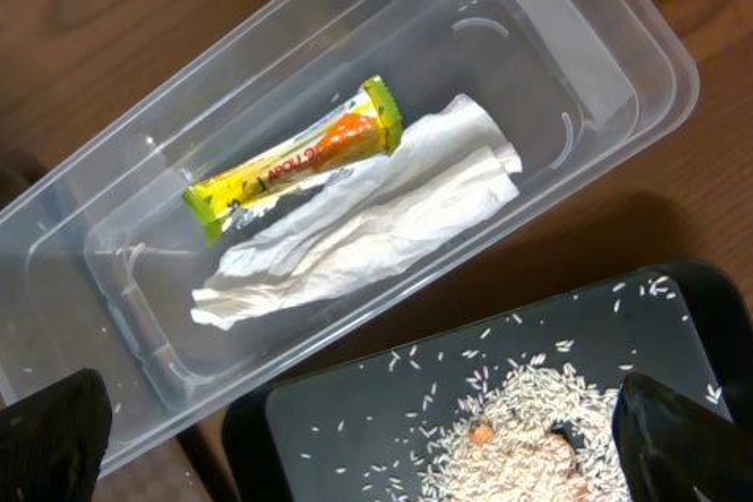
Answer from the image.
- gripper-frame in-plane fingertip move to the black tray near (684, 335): Right by 173 mm and down by 91 mm
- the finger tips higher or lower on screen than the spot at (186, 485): Higher
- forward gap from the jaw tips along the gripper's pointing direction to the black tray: 150 mm
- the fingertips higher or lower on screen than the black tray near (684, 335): Lower
